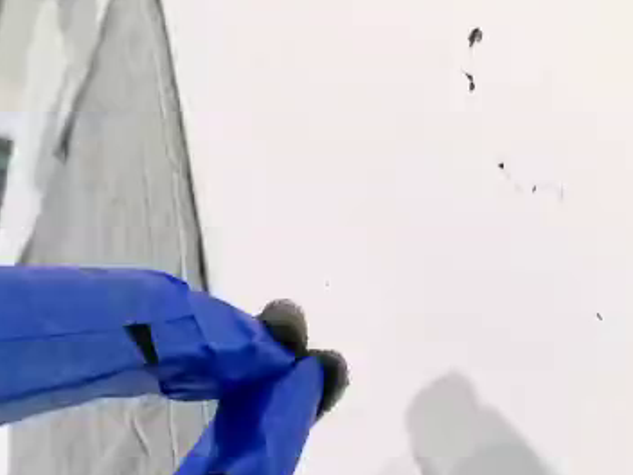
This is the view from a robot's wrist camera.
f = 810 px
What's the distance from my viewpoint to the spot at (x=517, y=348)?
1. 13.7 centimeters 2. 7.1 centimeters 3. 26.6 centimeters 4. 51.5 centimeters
1.
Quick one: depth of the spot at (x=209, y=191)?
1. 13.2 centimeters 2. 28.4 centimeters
2.
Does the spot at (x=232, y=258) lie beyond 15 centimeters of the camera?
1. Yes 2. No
1.
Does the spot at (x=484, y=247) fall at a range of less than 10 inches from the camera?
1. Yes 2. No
1.
